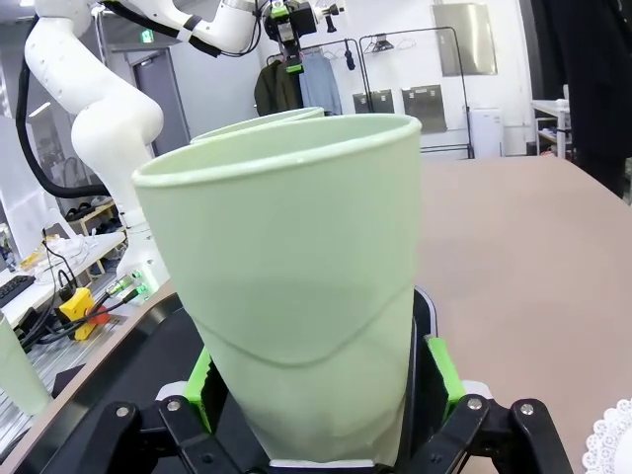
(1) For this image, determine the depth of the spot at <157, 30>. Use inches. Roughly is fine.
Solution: Around 23 inches.
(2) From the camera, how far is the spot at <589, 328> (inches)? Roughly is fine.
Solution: Around 8 inches.
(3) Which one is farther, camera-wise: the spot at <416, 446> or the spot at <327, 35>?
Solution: The spot at <327, 35>.
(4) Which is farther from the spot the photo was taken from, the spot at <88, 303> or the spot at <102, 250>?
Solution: The spot at <102, 250>.
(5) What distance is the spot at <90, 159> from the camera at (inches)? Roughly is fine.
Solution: Around 19 inches.
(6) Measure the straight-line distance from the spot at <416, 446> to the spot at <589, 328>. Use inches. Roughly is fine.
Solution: Around 6 inches.
